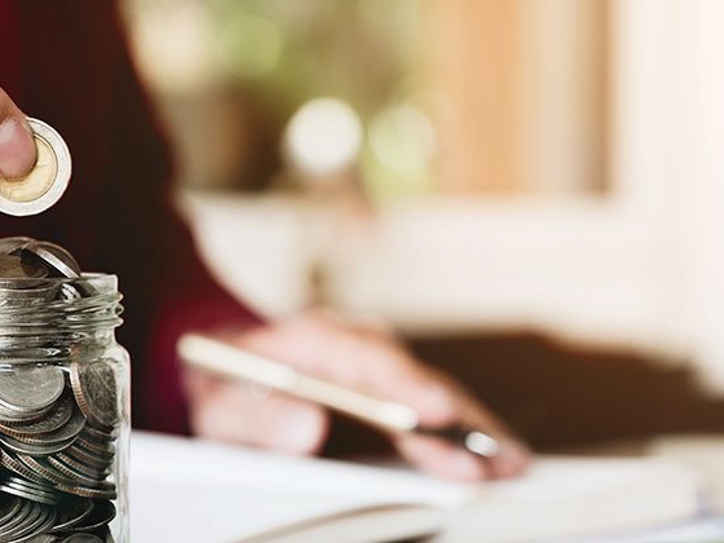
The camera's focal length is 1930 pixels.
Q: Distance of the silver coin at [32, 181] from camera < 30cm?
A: no
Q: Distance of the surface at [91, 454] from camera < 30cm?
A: no
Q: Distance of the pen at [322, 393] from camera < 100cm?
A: yes
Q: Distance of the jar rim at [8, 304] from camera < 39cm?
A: no
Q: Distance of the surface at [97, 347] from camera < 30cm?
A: no
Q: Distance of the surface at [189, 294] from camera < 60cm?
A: no
